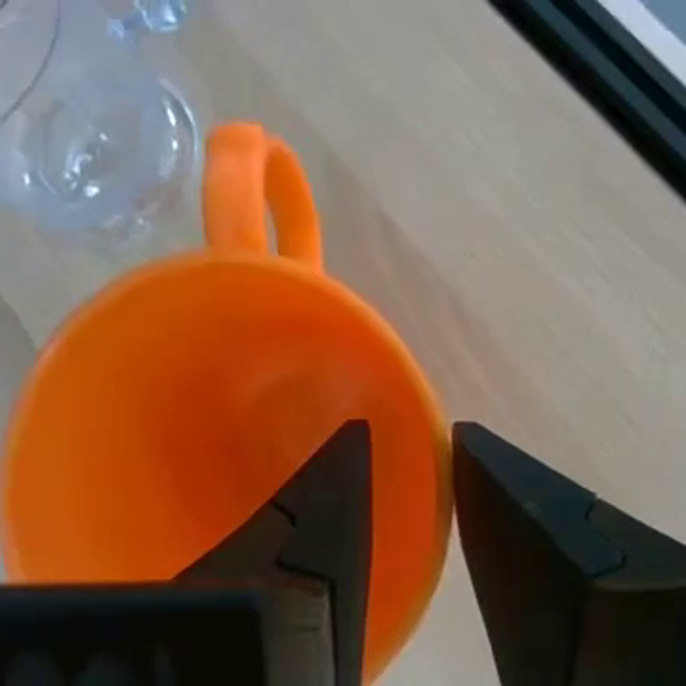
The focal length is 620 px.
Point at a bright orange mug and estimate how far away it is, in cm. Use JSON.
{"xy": [210, 368], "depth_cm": 13.4}
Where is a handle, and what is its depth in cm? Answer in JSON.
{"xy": [252, 168], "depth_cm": 12.5}
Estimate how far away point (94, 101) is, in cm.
22.6
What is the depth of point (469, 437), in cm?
9.9
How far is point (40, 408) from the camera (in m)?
0.116
